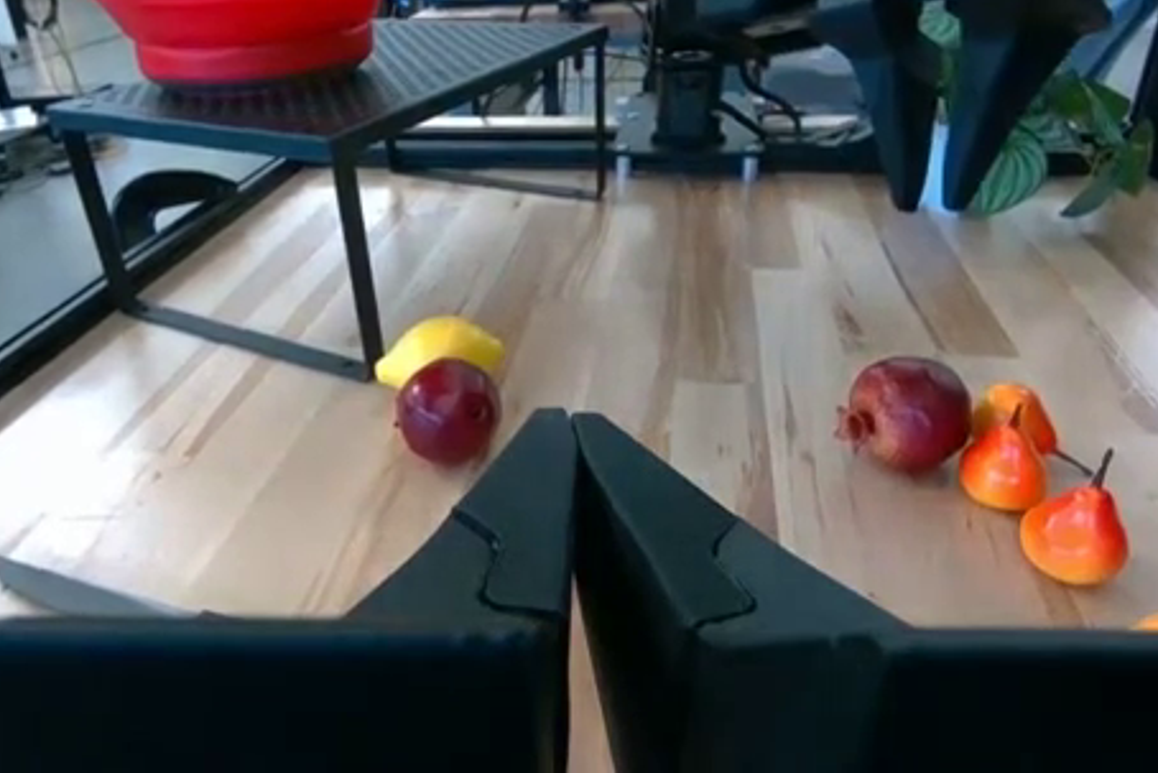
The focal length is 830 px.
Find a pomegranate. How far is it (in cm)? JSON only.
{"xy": [906, 414], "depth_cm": 34.4}
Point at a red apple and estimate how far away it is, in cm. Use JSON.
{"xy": [447, 404], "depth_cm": 36.8}
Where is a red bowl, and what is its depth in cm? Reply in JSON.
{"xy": [243, 6], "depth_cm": 42.6}
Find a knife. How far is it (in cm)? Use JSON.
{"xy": [49, 590], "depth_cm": 32.2}
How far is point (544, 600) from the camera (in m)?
0.061
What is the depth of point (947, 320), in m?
0.482
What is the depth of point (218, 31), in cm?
43.8
